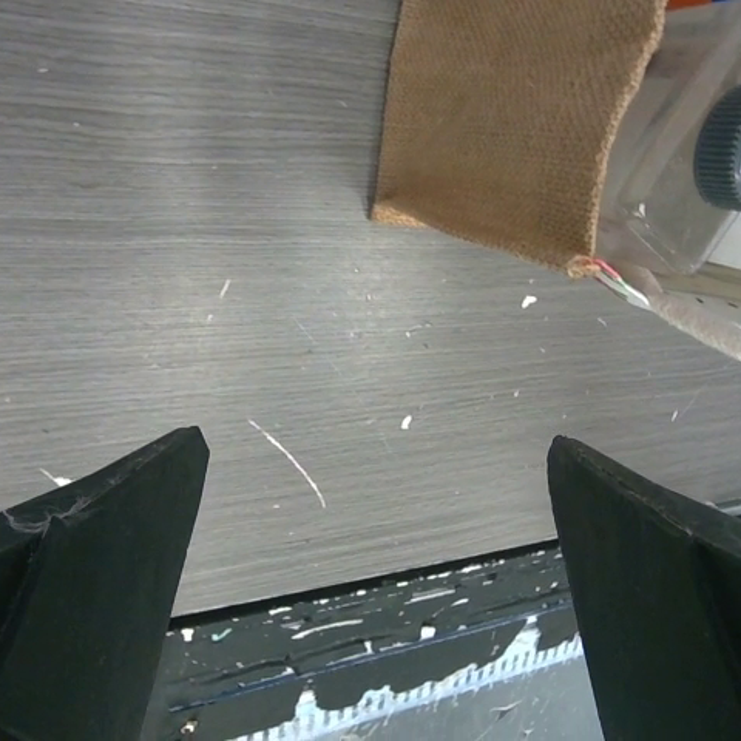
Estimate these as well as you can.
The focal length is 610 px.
Work out how far left or right the bag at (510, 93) is from the claw. Answer in centimeters. -> right: 4.9cm
What is the depth gap between the gripper fingertips and the bag, along the approach direction only (centimeters)? -> 14.2cm
